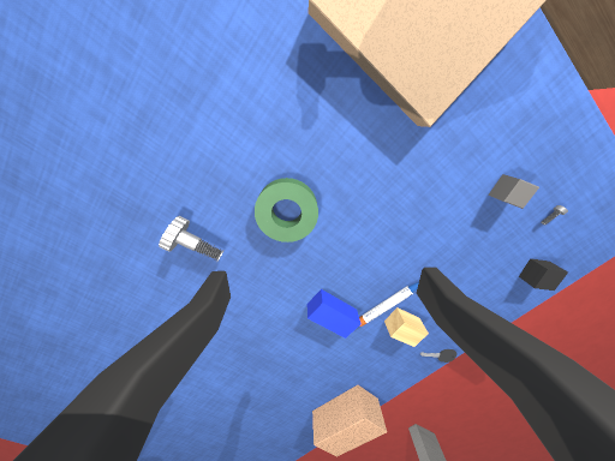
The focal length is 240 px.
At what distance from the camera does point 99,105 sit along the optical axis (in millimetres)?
218

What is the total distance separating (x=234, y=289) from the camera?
313 millimetres

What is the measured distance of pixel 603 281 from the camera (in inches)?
46.23

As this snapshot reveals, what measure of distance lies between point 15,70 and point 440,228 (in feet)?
1.439

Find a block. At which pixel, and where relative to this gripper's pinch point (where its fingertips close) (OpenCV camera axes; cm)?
(333, 313), offset (2.5, 8.2, 19.5)

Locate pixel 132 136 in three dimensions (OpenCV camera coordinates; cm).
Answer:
(-16.9, -9.1, 23.0)

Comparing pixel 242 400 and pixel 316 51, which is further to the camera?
pixel 242 400

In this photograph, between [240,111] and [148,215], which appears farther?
[148,215]

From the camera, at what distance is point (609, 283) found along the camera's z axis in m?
1.182

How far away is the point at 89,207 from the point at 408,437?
239.3 cm

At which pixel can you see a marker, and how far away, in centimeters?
(388, 304), 31.7 centimeters

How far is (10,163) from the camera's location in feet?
0.782

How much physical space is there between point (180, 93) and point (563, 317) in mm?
1920

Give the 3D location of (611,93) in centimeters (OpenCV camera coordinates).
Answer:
(104.6, -47.2, 81.7)

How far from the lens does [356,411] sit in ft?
1.238

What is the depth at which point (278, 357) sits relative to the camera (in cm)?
37.2

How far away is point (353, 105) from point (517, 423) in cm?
258.9

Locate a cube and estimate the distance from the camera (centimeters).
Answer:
[513, 191], 23.8 centimeters

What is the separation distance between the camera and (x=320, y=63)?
20.9 cm

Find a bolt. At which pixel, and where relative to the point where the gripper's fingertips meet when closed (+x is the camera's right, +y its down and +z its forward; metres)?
[186, 239], offset (-0.135, -0.014, 0.146)

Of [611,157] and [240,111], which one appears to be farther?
[611,157]
